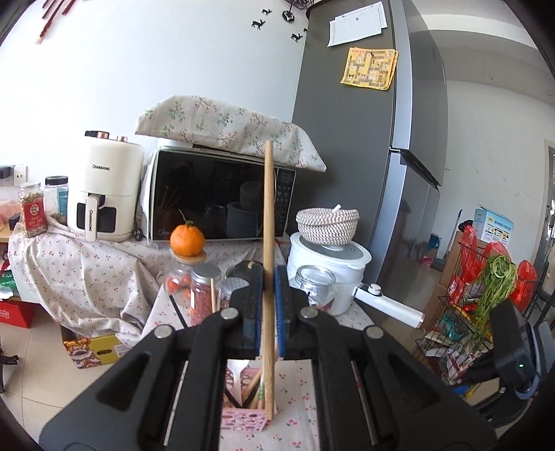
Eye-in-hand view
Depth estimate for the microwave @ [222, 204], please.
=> The camera is 60.1 cm from the microwave @ [222, 204].
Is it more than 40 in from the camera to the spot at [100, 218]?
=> nope
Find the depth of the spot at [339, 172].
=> About 77.3 cm from the camera.
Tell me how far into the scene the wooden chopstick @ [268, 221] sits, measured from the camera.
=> 13.8 cm from the camera.
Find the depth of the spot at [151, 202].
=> Estimated at 49.3 cm.
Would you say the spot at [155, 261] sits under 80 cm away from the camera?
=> yep
